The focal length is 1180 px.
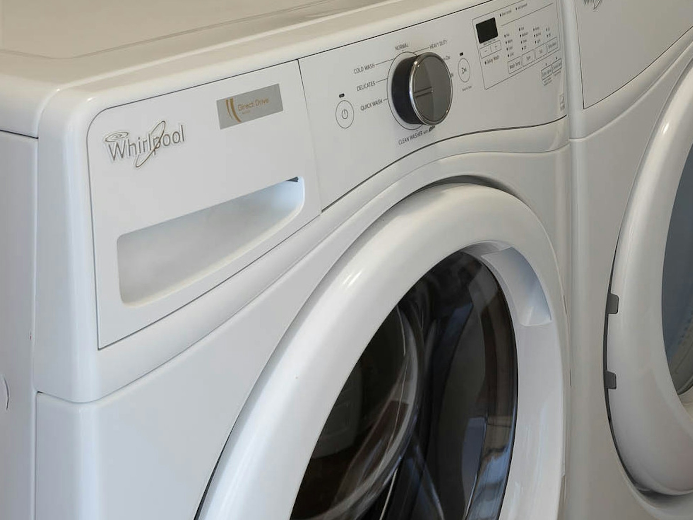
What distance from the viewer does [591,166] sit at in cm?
85

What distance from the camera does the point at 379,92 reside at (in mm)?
611

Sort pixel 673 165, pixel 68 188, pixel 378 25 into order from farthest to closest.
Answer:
pixel 673 165 → pixel 378 25 → pixel 68 188

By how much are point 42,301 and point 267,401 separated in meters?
0.12

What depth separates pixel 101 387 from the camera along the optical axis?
1.60ft

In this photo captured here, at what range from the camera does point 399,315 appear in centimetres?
76

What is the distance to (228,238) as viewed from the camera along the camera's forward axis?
55 cm

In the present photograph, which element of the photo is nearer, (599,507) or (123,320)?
(123,320)

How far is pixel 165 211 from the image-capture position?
0.50 meters

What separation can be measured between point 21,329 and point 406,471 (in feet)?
1.36

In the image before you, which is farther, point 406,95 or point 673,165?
point 673,165

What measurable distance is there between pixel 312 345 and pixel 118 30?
0.63 ft

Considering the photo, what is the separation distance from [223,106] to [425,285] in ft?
0.89

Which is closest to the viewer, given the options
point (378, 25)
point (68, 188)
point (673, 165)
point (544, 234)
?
point (68, 188)

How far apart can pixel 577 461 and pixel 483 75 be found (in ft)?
1.16

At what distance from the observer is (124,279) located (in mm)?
505

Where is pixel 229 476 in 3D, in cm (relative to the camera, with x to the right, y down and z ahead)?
(-5, 10, 55)

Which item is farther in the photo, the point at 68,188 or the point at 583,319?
the point at 583,319

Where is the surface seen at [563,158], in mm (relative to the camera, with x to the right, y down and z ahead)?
(153, -71, 820)

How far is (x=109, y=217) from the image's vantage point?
18.7 inches

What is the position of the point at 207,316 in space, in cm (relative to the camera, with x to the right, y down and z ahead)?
(-6, 2, 53)

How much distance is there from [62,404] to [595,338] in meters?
0.51

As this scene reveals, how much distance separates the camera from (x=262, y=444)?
0.55m
